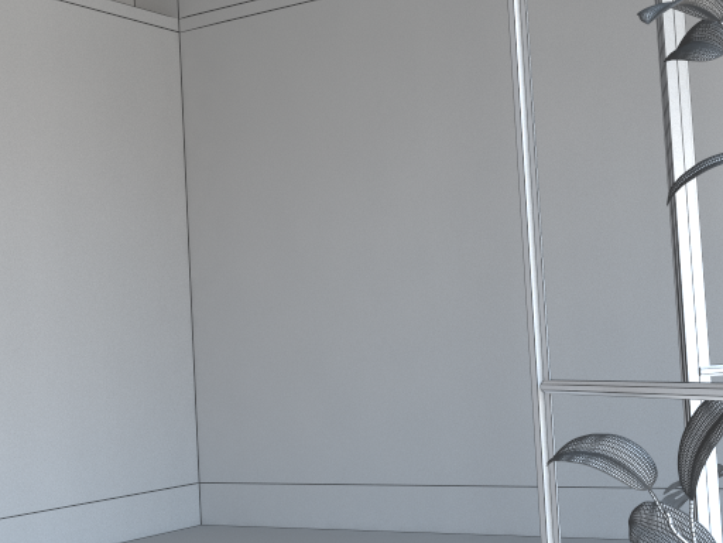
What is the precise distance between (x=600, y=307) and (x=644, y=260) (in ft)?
1.33

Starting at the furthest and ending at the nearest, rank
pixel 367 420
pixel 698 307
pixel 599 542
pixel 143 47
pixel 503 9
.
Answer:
pixel 143 47, pixel 367 420, pixel 503 9, pixel 599 542, pixel 698 307

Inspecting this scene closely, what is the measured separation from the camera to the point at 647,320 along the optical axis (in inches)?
297

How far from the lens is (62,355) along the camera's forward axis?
335 inches

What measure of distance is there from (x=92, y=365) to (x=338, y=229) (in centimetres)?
194

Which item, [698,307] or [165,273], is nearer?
[698,307]

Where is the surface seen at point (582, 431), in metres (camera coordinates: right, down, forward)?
(1.38, 1.00, 7.78)

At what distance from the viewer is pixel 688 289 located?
7.97 ft

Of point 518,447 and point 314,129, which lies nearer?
point 518,447

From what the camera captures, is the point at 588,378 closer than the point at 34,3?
Yes

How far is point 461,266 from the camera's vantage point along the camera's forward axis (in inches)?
327

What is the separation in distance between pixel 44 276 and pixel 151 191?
1.24 metres

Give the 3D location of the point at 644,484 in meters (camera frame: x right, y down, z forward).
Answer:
(0.40, 0.30, 1.74)

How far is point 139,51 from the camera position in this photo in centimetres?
935

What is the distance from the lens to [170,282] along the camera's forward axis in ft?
30.9

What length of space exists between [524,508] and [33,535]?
10.4 feet

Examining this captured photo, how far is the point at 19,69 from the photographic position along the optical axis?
8395 mm

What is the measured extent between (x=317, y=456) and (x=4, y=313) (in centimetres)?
236

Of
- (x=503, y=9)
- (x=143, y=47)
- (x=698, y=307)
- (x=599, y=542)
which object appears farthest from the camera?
(x=143, y=47)

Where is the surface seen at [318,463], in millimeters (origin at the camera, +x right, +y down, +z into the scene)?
(-303, 1357, 8908)

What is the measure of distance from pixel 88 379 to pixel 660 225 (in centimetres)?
399

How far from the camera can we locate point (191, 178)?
9637 millimetres

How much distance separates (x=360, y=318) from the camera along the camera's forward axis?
8.73m
